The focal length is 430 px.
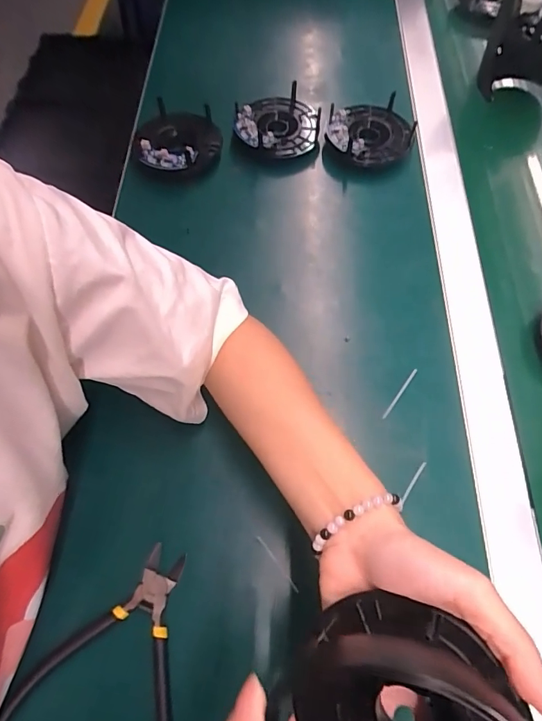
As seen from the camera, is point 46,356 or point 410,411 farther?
point 410,411

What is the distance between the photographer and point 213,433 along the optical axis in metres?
0.347

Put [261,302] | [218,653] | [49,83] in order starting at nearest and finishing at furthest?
[218,653] < [261,302] < [49,83]

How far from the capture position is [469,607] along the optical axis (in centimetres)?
18.2

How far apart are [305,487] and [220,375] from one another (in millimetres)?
109

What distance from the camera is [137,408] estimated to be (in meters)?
0.346

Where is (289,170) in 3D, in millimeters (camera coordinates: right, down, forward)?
(22, -221, 504)

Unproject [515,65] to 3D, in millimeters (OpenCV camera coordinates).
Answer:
(319, -386, 566)

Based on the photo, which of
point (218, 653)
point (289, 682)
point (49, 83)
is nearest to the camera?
point (289, 682)

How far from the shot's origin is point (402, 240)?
0.431 meters

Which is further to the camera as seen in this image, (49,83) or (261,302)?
(49,83)

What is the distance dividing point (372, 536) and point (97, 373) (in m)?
0.196

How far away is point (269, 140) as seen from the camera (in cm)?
49.2

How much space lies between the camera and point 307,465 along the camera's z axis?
25.6cm

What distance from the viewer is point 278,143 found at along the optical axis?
494 mm

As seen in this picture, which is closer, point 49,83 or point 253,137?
point 253,137

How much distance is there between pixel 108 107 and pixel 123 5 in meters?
0.580

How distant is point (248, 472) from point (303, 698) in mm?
153

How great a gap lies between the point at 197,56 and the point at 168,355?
2.288 ft

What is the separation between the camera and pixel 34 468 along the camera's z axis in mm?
256

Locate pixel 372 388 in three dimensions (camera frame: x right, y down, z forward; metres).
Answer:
(0.091, 0.024, 0.385)

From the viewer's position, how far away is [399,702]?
8.42 inches

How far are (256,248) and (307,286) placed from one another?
2.88 inches
